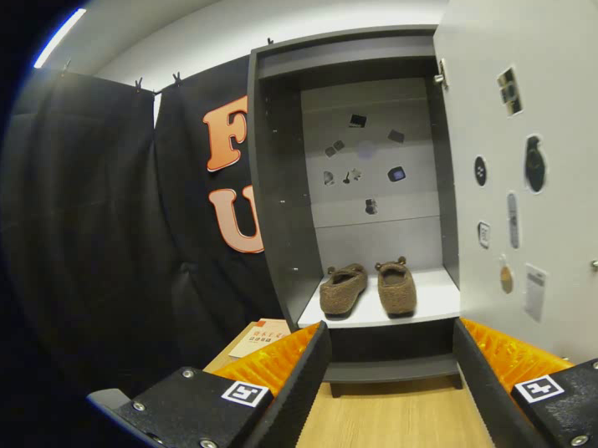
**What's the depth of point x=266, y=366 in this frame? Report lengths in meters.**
0.11 metres

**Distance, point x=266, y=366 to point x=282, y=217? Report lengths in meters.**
0.46 metres

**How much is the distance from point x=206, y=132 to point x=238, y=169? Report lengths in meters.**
0.27 metres

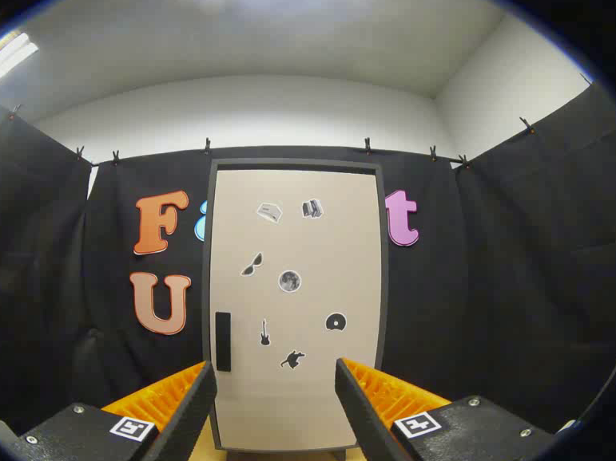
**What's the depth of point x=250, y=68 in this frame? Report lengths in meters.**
1.72 metres

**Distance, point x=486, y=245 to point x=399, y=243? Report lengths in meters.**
0.46 metres

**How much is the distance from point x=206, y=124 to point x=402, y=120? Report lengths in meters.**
1.42 metres

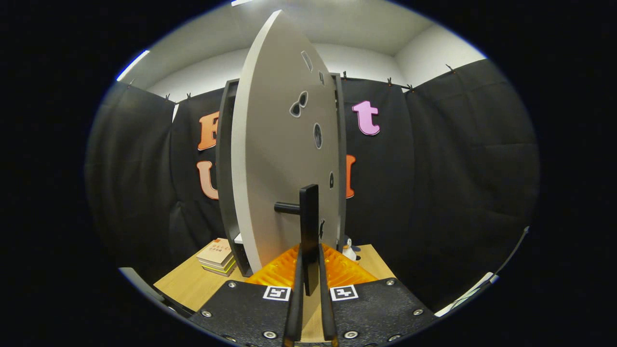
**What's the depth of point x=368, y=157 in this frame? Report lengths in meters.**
0.95 metres

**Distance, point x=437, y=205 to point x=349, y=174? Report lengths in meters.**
0.67 metres

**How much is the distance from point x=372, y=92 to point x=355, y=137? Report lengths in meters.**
0.45 metres

